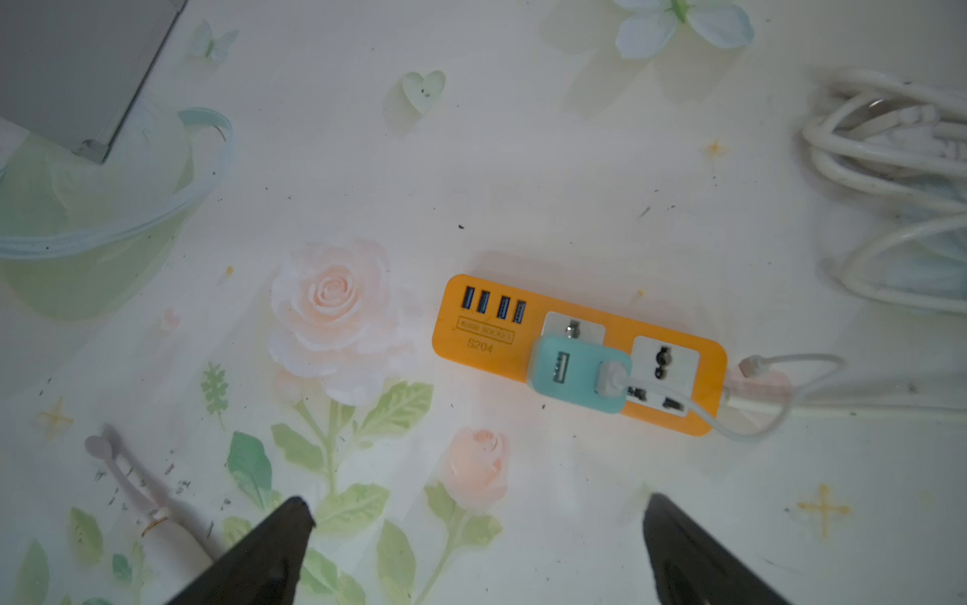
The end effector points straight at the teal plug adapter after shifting 4.3 cm right and 0.1 cm up.
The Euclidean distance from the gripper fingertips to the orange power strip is 11.2 cm.
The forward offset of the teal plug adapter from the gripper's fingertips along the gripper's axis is 5.8 cm.
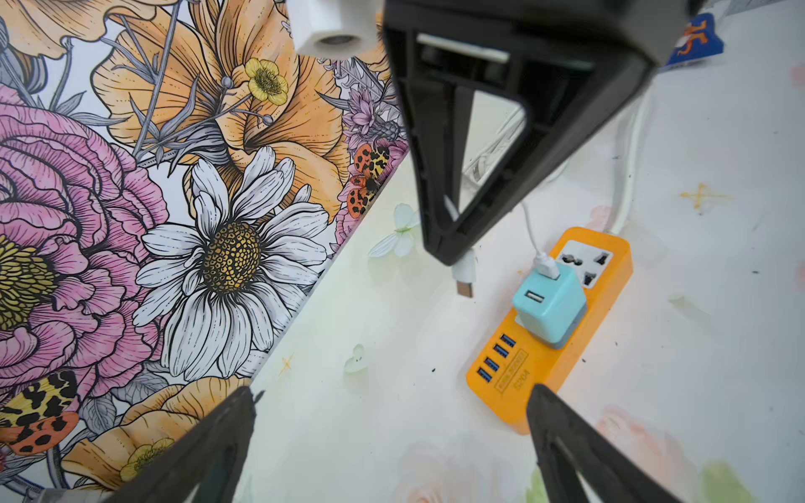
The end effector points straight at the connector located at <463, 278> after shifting 2.8 cm right and 2.5 cm up.
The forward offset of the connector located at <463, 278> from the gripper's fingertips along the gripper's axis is 3.2 cm.
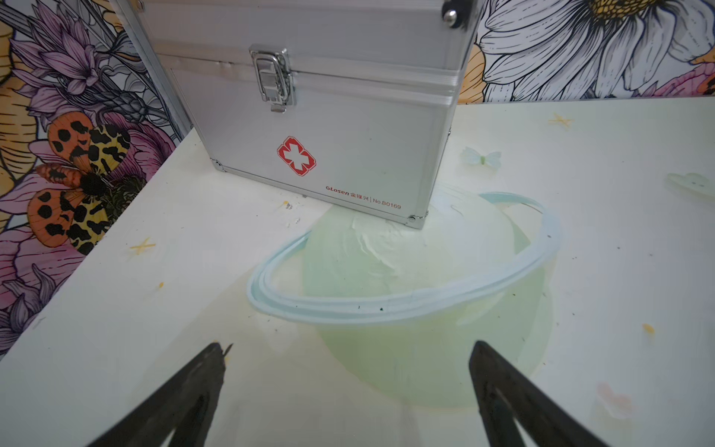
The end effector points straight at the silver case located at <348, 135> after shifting 0.1 cm left and 5.4 cm up.
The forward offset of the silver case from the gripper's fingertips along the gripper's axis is 13.0 cm.
